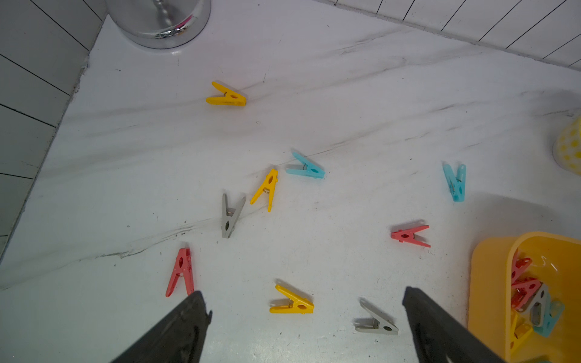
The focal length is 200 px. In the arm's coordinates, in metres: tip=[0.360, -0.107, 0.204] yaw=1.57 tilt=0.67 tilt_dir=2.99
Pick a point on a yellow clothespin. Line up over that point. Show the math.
Yellow clothespin: pixel (299, 305)
Going straight down, the gripper lands at: (282, 248)
Error right in the picture ≈ 0.022 m
Error up in the picture ≈ -0.068 m
Picture right, in the arm's axes = (cos(yaw), sin(yaw)) = (cos(1.57), sin(1.57)) = (0.001, 1.000)
Picture up, in the arm's axes = (-sin(yaw), cos(yaw)) = (-1.000, 0.001)
Move = error right × picture right + error up × picture up = 0.022 × (0.001, 1.000) + (-0.068) × (-1.000, 0.001) = (0.068, 0.022) m
New position = tip + move = (0.360, -0.107) + (0.068, 0.022) = (0.428, -0.085) m
Distance to move = √(0.068² + 0.022²) = 0.071 m
Lined up before moving (within 0.02 m)? 0.071 ≥ 0.02, so no
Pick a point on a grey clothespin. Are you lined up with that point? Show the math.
Grey clothespin: pixel (231, 213)
Going straight down, the gripper lands at: (282, 248)
Error right in the picture ≈ -0.072 m
Error up in the picture ≈ 0.044 m
Picture right, in the arm's axes = (cos(yaw), sin(yaw)) = (cos(1.57), sin(1.57)) = (0.001, 1.000)
Picture up, in the arm's axes = (-sin(yaw), cos(yaw)) = (-1.000, 0.001)
Move = error right × picture right + error up × picture up = -0.072 × (0.001, 1.000) + 0.044 × (-1.000, 0.001) = (-0.044, -0.072) m
New position = tip + move = (0.360, -0.107) + (-0.044, -0.072) = (0.316, -0.179) m
Distance to move = √((-0.044)² + (-0.072)²) = 0.084 m
Lined up (within 0.02 m)? 0.084 ≥ 0.02, so no
